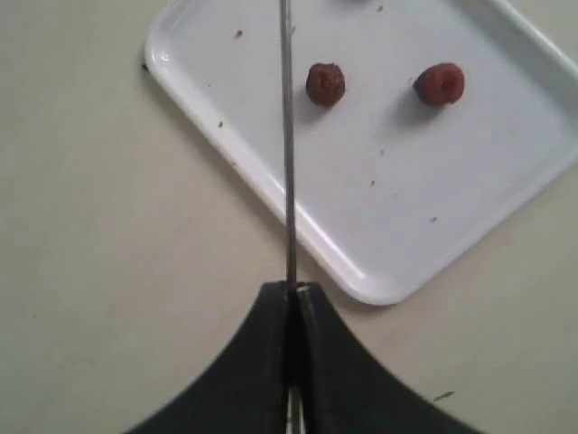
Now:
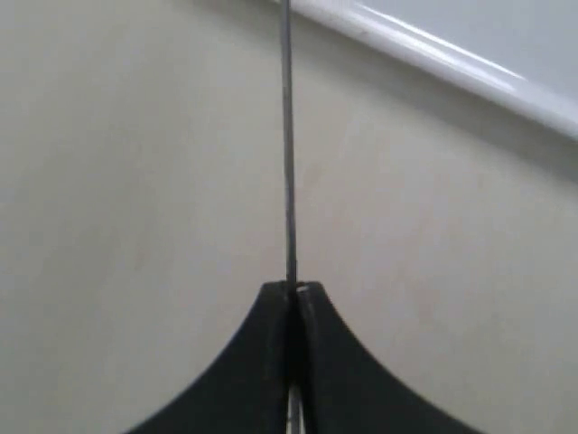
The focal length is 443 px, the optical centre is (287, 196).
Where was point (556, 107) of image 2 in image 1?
[330, 247]
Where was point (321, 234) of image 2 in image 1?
[177, 263]
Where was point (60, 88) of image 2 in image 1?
[62, 115]
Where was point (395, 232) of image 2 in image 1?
[217, 280]
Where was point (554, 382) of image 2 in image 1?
hidden
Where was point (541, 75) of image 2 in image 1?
[331, 224]
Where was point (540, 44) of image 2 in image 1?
[338, 205]
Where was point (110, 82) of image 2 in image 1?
[91, 123]
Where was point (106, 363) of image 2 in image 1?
[44, 283]
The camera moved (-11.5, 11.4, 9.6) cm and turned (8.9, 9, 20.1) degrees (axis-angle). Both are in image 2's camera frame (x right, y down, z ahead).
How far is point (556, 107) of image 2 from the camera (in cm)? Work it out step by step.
In image 1: (330, 247)
Lens distortion: small
Without the rotation = (330, 247) rotated by (-8.9, -9, -20.1) degrees = (289, 310)
Disparity in x = 289 - 556 = -267 px
Pixels from centre = 289 - 287 = 2 px
Depth = (focal length × move right - pixels from centre × move ahead) / disparity = (443 × (-11.5) - 2 × 9.6) / (-267) = (-5094.5 - 19.2) / (-267) = -5113.7 / (-267) = 19.2 cm
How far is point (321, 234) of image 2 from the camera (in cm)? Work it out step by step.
In image 1: (177, 263)
Lens distortion: small
Without the rotation = (177, 263) rotated by (-8.9, -9, -20.1) degrees = (140, 390)
Disparity in x = 140 - 321 = -181 px
Pixels from centre = 140 - 287 = -147 px
Depth = (focal length × move right - pixels from centre × move ahead) / disparity = (443 × (-11.5) - (-147) × 9.6) / (-181) = (-5094.5 - (-1411.2)) / (-181) = -3683.3 / (-181) = 20.3 cm
